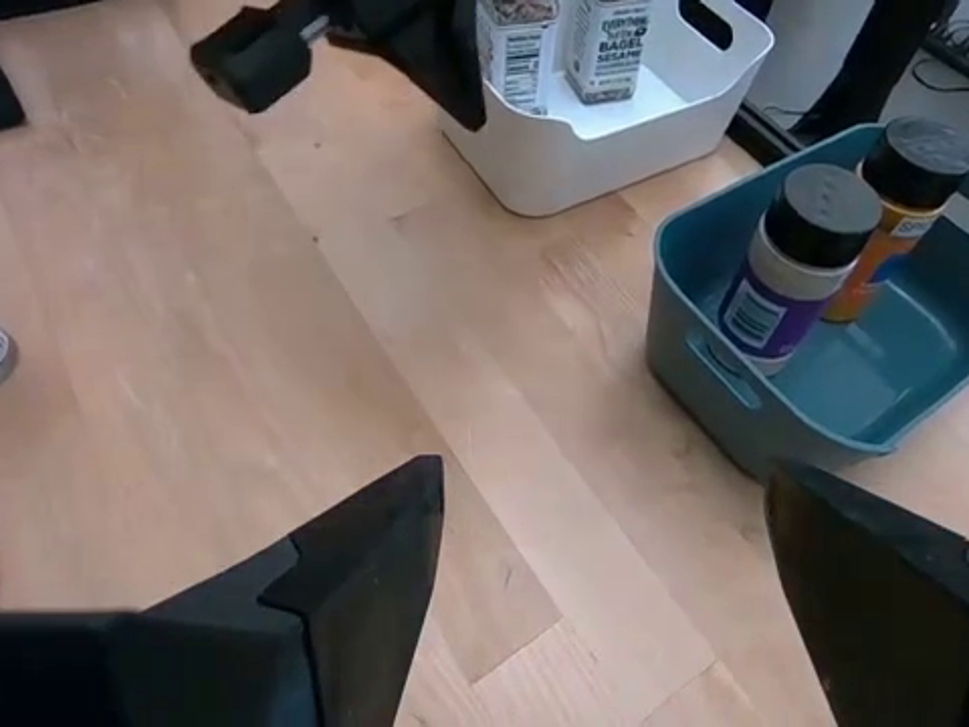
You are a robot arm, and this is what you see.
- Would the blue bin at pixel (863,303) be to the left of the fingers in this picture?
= No
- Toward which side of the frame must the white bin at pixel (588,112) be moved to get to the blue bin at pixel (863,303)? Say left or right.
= right
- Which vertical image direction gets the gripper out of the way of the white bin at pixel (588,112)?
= down
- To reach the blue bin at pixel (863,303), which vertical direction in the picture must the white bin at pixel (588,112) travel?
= down
